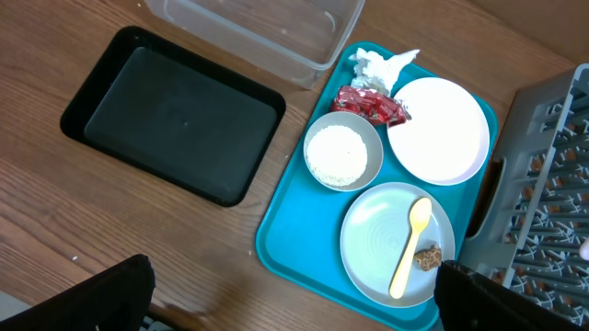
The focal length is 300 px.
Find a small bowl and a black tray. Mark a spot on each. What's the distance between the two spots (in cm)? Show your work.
Small bowl: pixel (344, 119), depth ≈ 45.9 cm
Black tray: pixel (164, 109), depth ≈ 45.8 cm
Offset in the image plane ≈ 27.7 cm
Depth offset = 45.9 − 45.8 = 0.1 cm
Total distance = √(offset in the image plane² + depth offset²) = √(27.7² + 0.1²) = 27.7 cm
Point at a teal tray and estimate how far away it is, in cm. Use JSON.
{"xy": [297, 239], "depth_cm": 45.1}
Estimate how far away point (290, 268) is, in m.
0.44
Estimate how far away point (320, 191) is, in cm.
46.8
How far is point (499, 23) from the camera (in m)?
0.58
